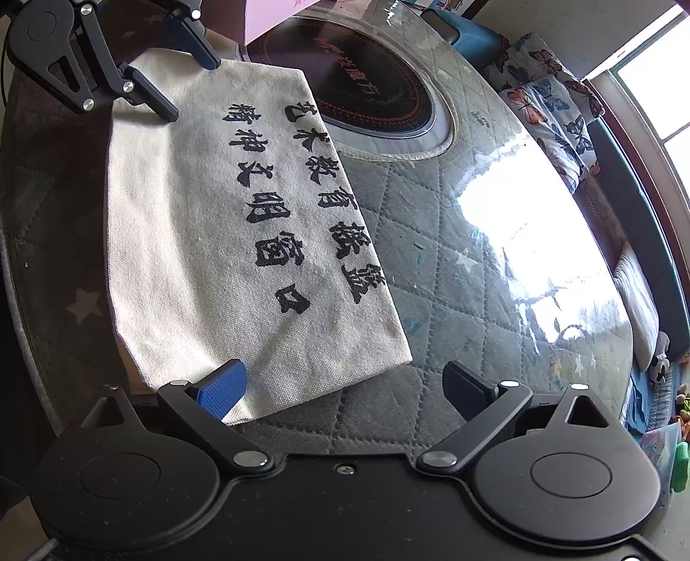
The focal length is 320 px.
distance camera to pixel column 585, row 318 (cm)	35.9
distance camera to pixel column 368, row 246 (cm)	20.7
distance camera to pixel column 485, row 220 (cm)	30.1
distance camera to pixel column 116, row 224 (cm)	13.2
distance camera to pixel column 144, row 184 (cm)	14.9
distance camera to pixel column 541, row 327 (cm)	29.6
